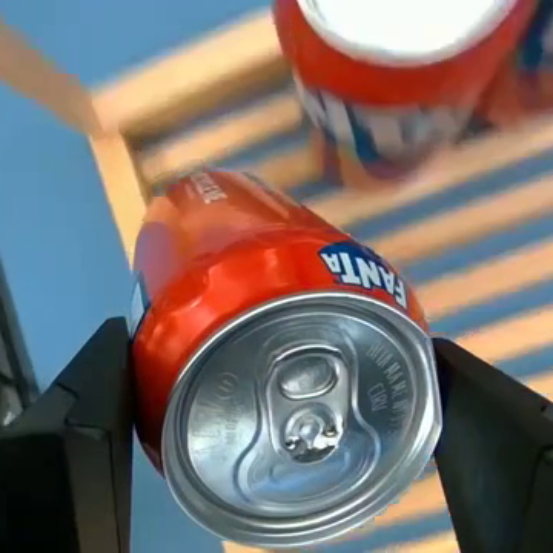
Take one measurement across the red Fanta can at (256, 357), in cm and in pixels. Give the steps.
Actual size ≈ 5.2 cm
Opposite edges: (134, 364), (430, 349)
Size in pixels = sqrt((430 - 134)^2 + (364 - 349)^2) = 296 px
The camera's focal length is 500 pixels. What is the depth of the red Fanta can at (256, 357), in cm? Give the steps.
Distance = focal length * actual size / size in pixels = 500 * 5.2 / 296 = 8.8 cm
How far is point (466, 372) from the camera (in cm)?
8.4
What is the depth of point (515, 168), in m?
0.220
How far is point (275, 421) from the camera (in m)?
0.086
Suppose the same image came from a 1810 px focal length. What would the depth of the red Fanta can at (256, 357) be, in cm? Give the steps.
Distance = focal length * actual size / size in pixels = 1810 * 5.2 / 296 = 31.8 cm
